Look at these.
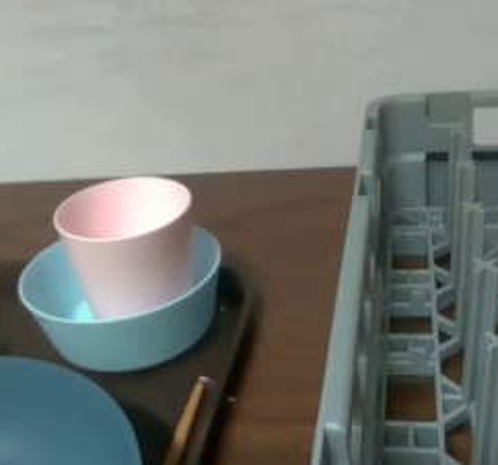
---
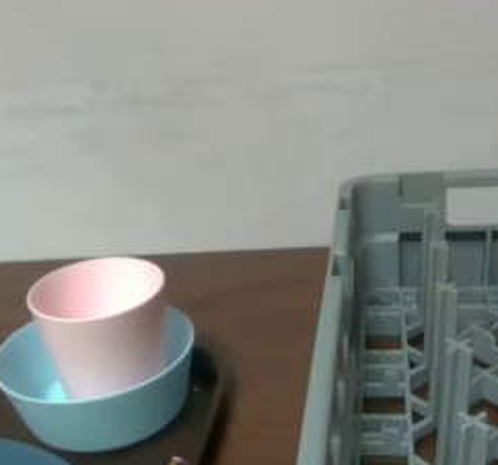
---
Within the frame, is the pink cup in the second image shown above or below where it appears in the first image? Below.
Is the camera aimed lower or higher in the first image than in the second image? Lower.
